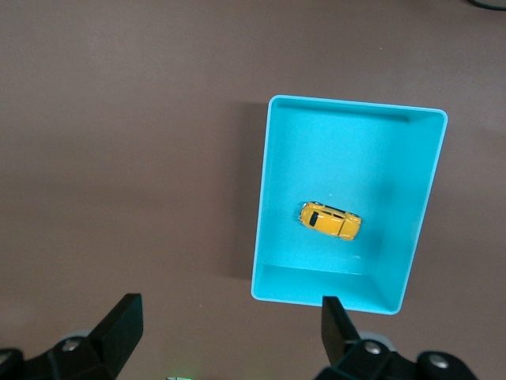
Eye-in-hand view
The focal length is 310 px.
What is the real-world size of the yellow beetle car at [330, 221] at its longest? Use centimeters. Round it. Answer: 10 centimeters.
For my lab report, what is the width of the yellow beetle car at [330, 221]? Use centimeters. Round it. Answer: 4 centimeters.
